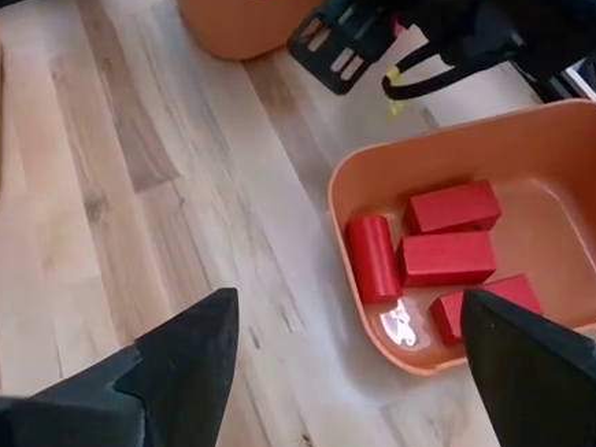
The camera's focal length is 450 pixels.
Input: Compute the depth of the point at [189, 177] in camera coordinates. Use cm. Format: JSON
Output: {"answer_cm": 38.2}
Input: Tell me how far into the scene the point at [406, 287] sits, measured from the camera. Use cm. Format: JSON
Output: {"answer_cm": 32.1}
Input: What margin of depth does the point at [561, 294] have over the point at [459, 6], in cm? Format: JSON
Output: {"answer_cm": 4.2}
